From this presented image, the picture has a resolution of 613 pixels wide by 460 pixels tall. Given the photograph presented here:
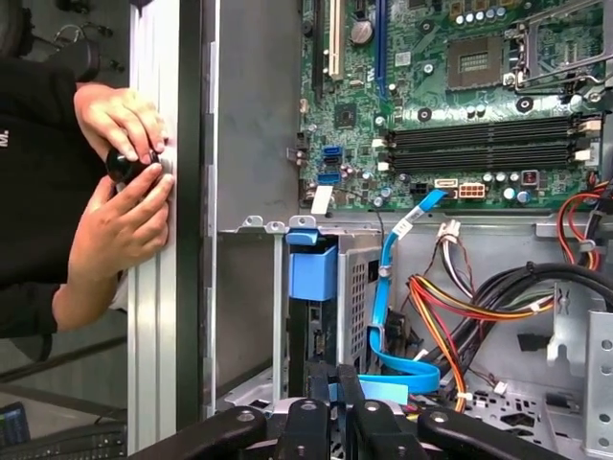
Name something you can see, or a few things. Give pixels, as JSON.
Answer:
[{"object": "blue SATA cable", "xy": [381, 299]}]

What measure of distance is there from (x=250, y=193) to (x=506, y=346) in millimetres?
249

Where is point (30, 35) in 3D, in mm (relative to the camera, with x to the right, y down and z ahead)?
(-1311, -944, 1779)

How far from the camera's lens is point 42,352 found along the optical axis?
80.7 cm

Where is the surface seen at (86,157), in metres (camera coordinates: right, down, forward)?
(-0.410, -0.144, 0.701)

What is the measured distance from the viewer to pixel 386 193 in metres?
0.335

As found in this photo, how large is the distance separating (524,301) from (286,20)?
1.069ft

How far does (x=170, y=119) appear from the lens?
0.478 meters

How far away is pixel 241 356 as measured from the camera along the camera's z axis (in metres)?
0.296

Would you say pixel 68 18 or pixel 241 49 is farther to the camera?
pixel 68 18

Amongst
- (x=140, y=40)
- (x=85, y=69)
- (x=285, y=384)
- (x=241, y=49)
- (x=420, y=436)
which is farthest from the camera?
(x=85, y=69)

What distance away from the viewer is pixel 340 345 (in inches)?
8.75

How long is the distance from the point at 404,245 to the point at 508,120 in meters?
0.131

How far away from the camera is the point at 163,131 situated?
0.474 m

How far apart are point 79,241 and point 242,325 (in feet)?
0.969

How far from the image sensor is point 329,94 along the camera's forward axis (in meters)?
0.364

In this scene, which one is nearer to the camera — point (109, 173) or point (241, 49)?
point (241, 49)

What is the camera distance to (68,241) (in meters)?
0.673
